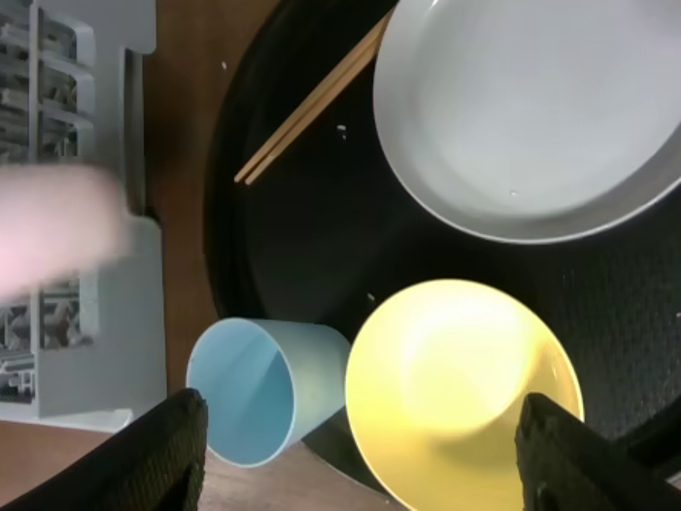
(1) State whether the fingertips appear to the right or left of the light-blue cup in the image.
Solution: right
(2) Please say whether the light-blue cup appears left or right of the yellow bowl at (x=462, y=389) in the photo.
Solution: left
